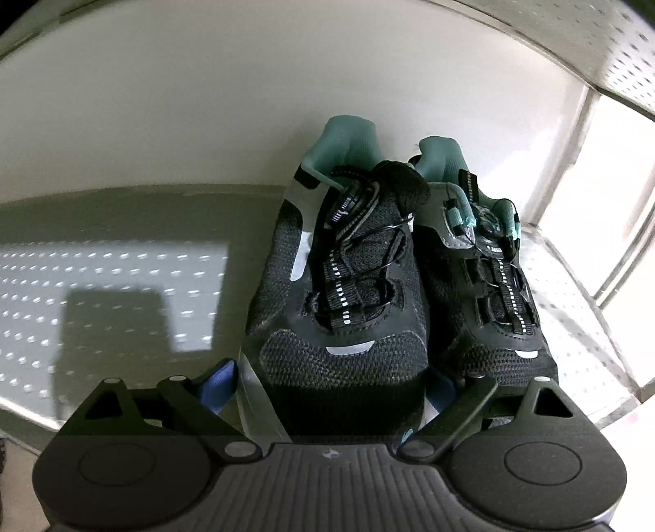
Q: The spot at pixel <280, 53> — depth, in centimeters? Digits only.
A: 21.1
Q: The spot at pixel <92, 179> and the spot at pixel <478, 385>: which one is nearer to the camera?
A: spot at pixel <478, 385>
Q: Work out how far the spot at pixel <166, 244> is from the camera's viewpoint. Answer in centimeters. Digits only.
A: 24.7
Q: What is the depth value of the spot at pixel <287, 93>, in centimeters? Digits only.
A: 24.3
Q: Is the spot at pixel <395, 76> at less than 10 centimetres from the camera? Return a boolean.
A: false
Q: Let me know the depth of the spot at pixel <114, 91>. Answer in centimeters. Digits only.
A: 20.2
